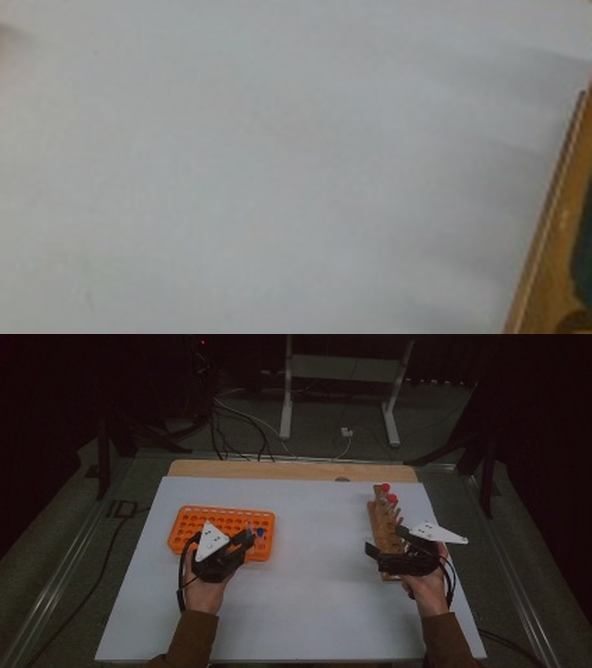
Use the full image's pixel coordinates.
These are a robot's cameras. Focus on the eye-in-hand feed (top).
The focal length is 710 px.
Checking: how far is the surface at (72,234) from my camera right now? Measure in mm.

266 mm

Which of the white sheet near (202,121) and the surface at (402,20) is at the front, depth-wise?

The white sheet near (202,121)

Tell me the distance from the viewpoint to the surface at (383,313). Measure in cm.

24.8 cm

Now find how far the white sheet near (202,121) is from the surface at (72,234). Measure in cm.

7.8 cm

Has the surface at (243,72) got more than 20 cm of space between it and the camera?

Yes

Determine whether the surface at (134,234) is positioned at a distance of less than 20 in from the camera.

Yes

